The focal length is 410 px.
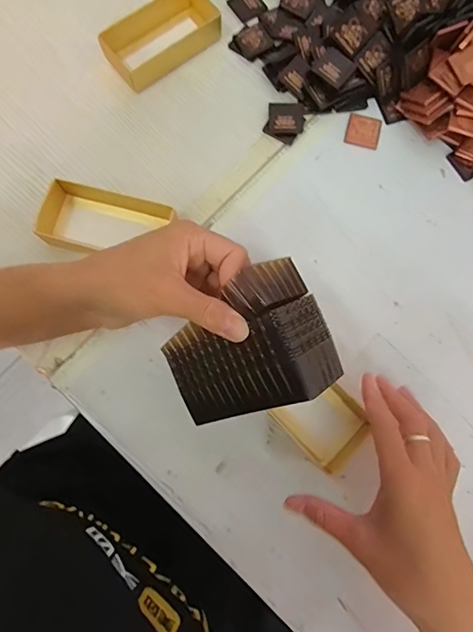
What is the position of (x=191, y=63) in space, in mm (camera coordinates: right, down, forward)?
(-47, -269, 433)

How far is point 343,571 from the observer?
1.116ft

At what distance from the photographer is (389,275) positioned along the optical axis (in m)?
0.39

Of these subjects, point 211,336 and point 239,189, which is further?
point 239,189

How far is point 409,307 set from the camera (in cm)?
38.7

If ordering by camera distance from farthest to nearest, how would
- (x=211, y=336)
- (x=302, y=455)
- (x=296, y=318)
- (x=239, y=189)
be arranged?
(x=239, y=189), (x=302, y=455), (x=211, y=336), (x=296, y=318)

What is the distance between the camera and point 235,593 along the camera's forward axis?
1.453 ft

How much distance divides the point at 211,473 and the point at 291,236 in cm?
22.7

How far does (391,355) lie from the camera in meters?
0.38

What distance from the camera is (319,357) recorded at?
25.5 centimetres

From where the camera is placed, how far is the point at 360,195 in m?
0.41

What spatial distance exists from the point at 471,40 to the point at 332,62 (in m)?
0.14

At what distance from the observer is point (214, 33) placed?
1.389 feet

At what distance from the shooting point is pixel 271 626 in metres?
0.47

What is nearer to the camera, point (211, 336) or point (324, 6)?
point (211, 336)

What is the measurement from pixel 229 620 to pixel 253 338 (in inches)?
13.62

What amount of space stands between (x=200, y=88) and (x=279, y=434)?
35.5cm

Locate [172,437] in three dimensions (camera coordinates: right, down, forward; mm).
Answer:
(-56, 105, 366)

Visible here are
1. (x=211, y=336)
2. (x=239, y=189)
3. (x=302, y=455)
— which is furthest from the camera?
(x=239, y=189)

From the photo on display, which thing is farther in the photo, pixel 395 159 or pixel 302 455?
pixel 395 159

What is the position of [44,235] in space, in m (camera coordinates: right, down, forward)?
(-0.170, -0.072, 0.367)

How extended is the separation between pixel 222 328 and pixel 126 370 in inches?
6.17

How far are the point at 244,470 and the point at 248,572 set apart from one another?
3.08 inches
